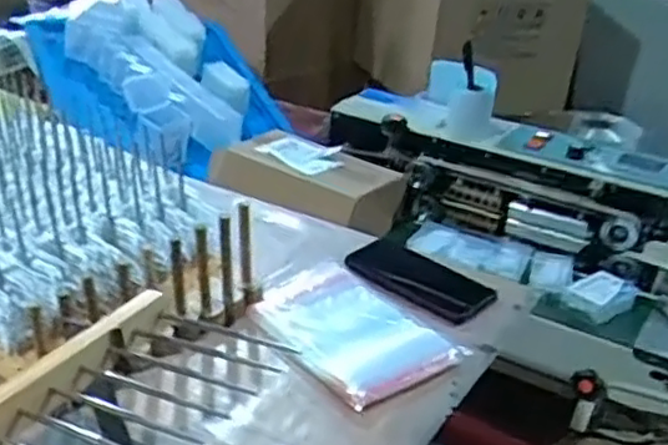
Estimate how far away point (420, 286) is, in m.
0.867
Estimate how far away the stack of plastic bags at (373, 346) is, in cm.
79.9
